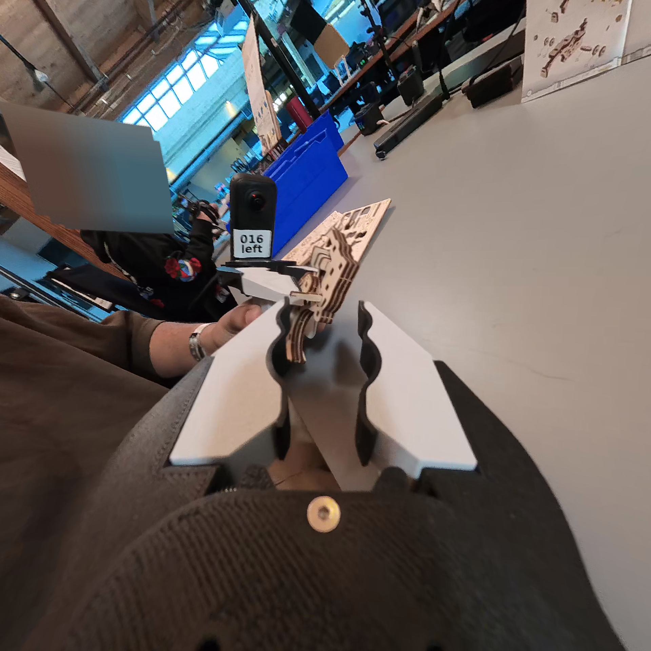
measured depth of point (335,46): 87 in.
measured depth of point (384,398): 3 in.
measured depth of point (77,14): 133 in.
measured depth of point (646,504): 4 in.
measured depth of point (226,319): 10 in.
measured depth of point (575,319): 6 in.
